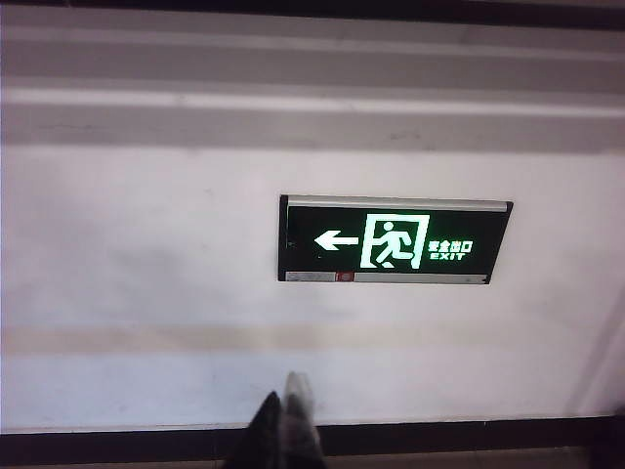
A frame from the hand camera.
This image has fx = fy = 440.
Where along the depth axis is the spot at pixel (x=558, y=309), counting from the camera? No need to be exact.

By my estimate, the spot at pixel (x=558, y=309) is 555 mm from the camera.

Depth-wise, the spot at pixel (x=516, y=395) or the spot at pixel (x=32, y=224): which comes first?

Between the spot at pixel (x=516, y=395) and the spot at pixel (x=32, y=224), the one that comes first in depth is the spot at pixel (x=32, y=224).

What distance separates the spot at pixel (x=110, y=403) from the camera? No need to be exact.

The image puts the spot at pixel (x=110, y=403) at a depth of 571 mm.

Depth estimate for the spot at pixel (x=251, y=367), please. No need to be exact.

The z-distance from the camera to the spot at pixel (x=251, y=367) is 562 mm.

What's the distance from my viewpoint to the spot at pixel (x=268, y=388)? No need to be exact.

The image puts the spot at pixel (x=268, y=388) at a depth of 580 mm.

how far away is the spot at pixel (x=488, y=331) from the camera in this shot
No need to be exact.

The camera depth at the spot at pixel (x=488, y=331) is 566 mm.

